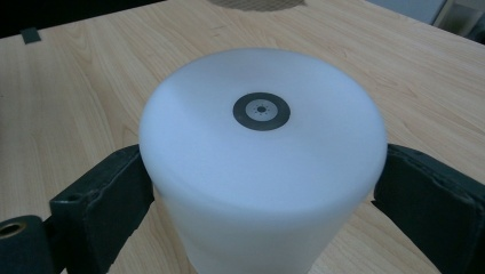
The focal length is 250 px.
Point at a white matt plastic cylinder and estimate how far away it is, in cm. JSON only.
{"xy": [263, 190], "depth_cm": 5.6}
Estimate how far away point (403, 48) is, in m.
0.346
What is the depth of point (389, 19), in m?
0.407
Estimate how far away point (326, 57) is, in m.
0.330
